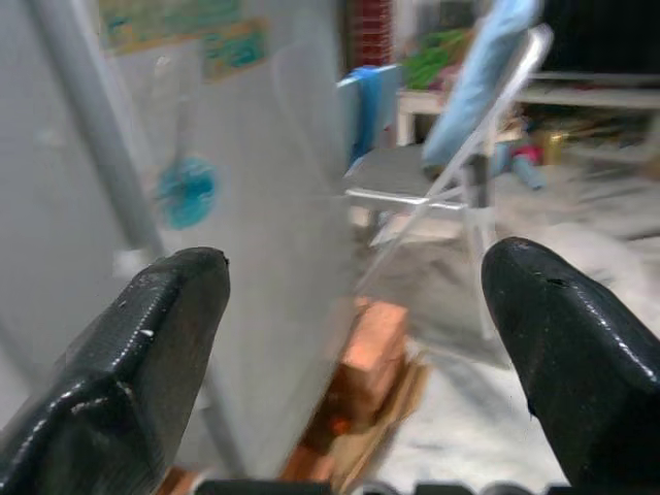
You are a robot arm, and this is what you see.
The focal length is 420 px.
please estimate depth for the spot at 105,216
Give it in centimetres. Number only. 37.5
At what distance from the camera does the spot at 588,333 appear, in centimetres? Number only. 6.6
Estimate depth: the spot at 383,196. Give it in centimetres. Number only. 101.4
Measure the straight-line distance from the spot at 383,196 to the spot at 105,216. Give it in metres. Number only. 0.722
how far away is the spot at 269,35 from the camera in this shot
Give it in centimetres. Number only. 49.6
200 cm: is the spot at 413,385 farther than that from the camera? No.
